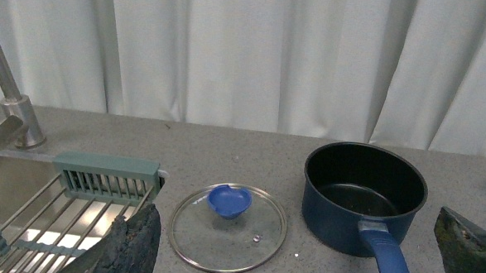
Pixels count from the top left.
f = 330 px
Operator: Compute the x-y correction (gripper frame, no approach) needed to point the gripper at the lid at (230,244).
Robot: 0.056 meters left, then 0.264 meters down.
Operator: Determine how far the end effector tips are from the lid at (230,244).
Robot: 0.370 meters.
